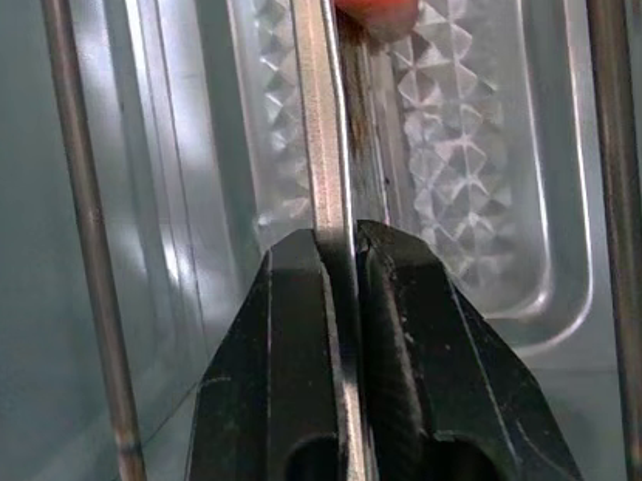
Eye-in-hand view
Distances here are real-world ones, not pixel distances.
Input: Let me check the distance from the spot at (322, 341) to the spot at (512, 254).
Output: It's about 214mm.
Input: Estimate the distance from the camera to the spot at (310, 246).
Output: The depth is 83mm.
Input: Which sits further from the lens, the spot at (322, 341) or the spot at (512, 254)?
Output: The more distant is the spot at (512, 254).
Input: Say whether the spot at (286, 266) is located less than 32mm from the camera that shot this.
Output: no
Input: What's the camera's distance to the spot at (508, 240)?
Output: About 266mm from the camera.
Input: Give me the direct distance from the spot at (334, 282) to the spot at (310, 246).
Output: 7mm
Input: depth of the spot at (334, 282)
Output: It's roughly 86mm from the lens.
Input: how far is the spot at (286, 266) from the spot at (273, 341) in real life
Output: 13mm or so.
